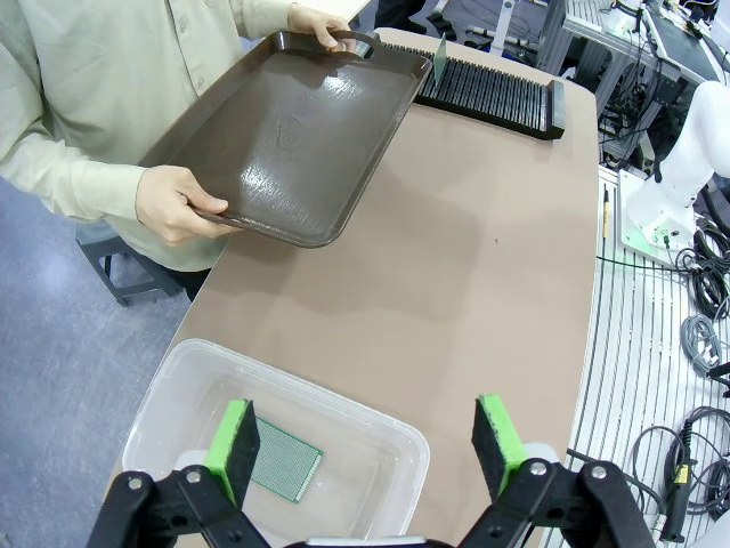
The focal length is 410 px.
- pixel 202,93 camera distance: 20.8 inches
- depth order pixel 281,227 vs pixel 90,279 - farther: pixel 90,279
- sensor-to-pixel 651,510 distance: 22.1 inches
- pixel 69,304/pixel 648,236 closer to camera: pixel 648,236
